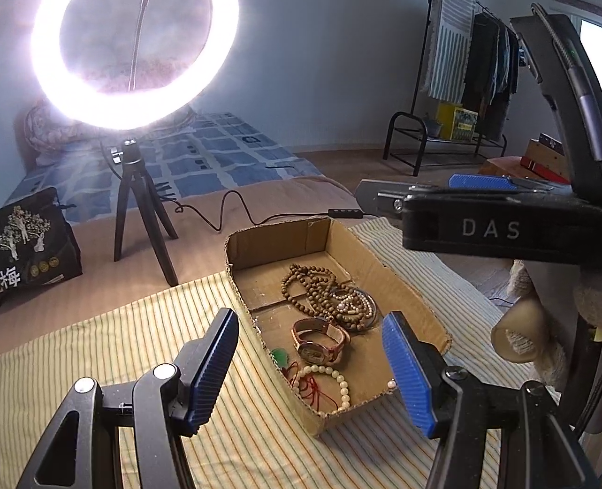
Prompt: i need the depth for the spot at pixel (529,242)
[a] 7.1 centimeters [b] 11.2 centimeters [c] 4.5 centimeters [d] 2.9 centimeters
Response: [a]

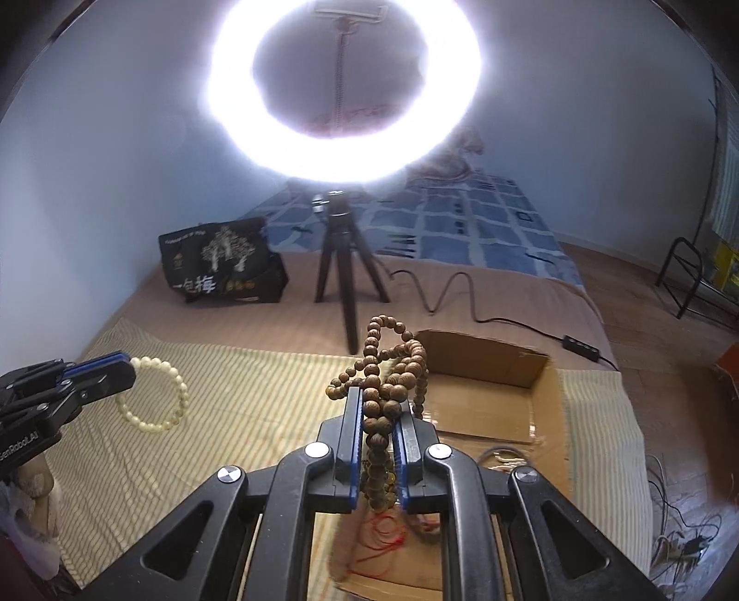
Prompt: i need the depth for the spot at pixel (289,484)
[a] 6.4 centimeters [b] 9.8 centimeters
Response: [a]

